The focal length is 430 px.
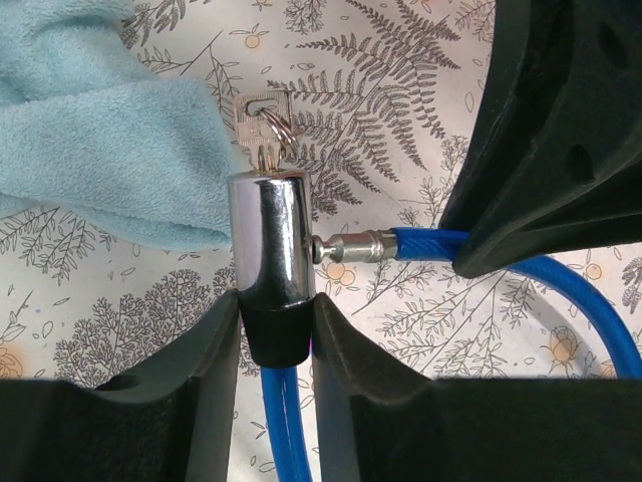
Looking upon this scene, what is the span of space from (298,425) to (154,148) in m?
0.140

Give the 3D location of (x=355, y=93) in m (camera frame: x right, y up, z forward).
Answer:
(0.019, 0.085, 0.252)

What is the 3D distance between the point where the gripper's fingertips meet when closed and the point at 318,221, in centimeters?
9.5

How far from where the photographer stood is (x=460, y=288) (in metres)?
0.245

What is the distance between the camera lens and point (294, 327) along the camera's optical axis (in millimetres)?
128

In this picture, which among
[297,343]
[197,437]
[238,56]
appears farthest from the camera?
[238,56]

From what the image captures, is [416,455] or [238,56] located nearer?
[416,455]

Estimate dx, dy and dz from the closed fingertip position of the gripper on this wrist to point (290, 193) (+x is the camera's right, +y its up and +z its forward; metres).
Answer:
(0.006, 0.034, -0.024)

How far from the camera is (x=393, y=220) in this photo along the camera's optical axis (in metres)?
0.245

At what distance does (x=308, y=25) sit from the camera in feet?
0.831

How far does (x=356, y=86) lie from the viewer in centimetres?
25.2

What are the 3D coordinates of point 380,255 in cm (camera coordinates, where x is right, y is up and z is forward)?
(2.0, -0.5, 14.8)

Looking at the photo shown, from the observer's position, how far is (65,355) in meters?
0.206

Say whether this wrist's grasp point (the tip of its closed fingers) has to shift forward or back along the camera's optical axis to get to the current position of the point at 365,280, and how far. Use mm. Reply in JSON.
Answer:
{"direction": "forward", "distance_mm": 89}

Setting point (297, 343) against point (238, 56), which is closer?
point (297, 343)

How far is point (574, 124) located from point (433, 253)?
0.235 ft

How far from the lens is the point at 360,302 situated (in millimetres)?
235

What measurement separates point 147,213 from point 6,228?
8.2 cm

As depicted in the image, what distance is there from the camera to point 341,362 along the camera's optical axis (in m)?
0.087

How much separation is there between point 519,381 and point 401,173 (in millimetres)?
221

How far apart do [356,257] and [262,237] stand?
0.037 metres

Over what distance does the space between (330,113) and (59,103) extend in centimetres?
13.8

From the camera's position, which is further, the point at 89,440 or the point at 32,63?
the point at 32,63

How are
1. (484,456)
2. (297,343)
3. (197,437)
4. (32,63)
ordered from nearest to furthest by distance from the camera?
(484,456) → (197,437) → (297,343) → (32,63)

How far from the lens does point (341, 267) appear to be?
0.774ft

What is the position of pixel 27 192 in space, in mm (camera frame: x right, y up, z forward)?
(-129, 22, 179)

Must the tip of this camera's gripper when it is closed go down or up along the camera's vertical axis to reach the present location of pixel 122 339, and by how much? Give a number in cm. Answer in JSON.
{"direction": "down", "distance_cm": 3.0}
